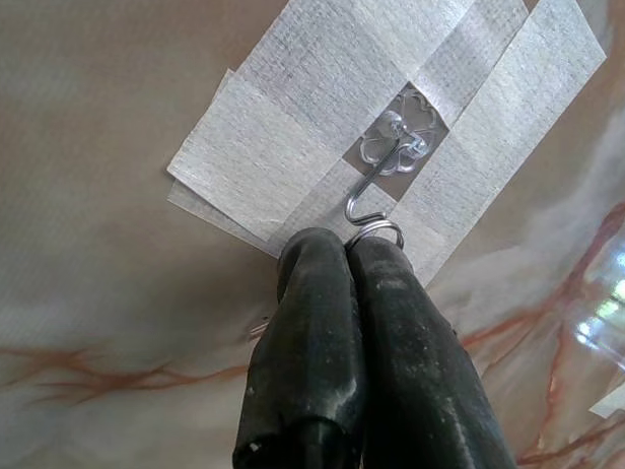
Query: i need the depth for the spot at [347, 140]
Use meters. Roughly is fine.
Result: 0.10 meters
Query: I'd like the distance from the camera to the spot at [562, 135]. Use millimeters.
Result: 127 millimeters
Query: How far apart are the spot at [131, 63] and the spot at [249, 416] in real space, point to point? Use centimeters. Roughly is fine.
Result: 7 centimeters
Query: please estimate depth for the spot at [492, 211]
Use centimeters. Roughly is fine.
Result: 13 centimeters
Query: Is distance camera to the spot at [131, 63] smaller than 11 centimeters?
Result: yes
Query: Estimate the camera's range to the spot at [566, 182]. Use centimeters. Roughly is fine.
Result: 14 centimeters
